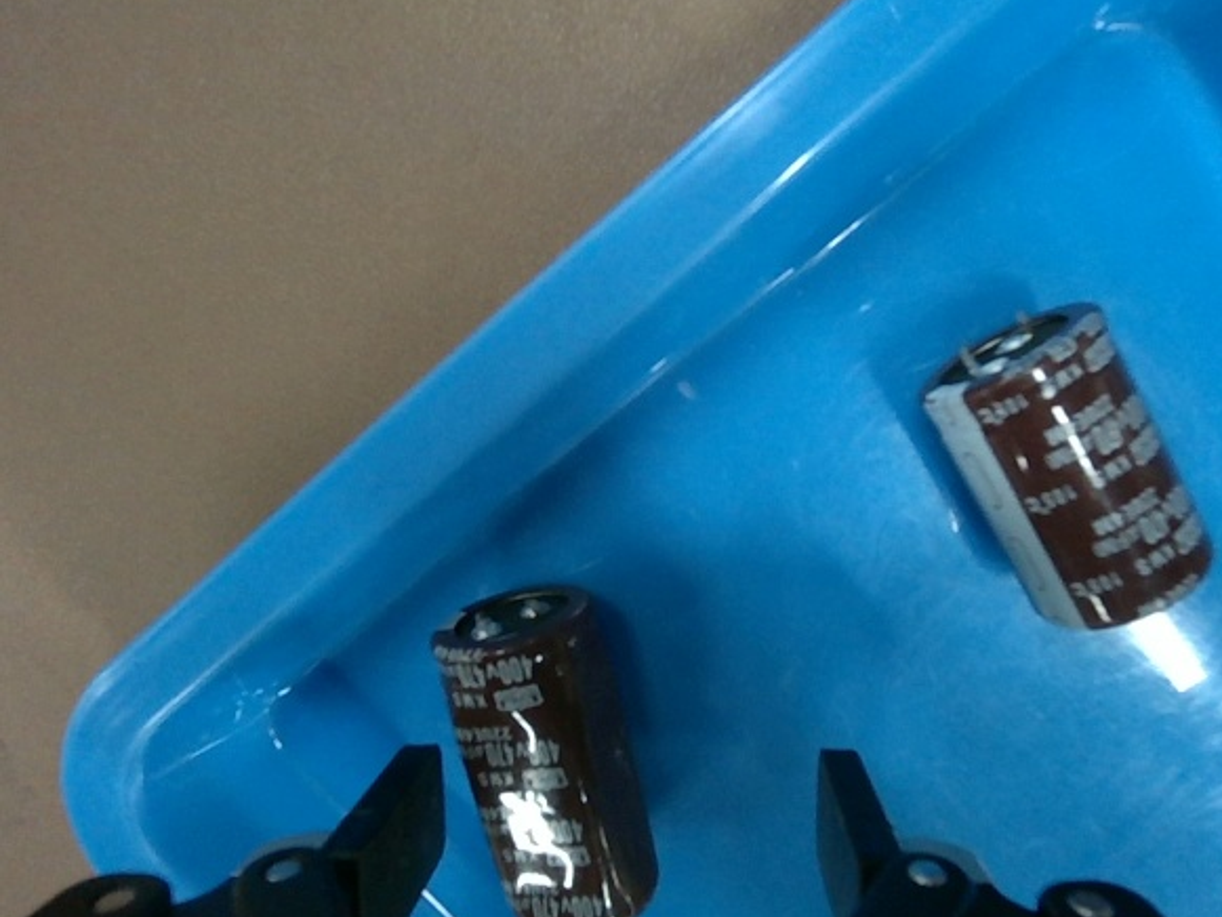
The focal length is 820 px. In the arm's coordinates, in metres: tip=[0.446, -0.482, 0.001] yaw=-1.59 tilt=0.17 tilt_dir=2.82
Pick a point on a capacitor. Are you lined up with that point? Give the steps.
Capacitor: pixel (1048, 432)
Spot straight below the gripper: (628, 807)
Gap right in the picture ≈ 0.066 m
Gap up in the picture ≈ 0.079 m
Picture right, in the arm's axes = (cos(yaw), sin(yaw)) = (cos(-1.59), sin(-1.59)) = (-0.019, -1.000)
Picture up, in the arm's axes = (-sin(yaw), cos(yaw)) = (1.000, -0.019)
Move = gap right × picture right + gap up × picture up = 0.066 × (-0.019, -1.000) + 0.079 × (1.000, -0.019) = (0.078, -0.068) m
New position = tip + move = (0.446, -0.482) + (0.078, -0.068) = (0.524, -0.550) m
Distance to move = √(0.078² + (-0.068)²) = 0.103 m
Lined up (within 0.02 m)? 0.103 ≥ 0.02, so no
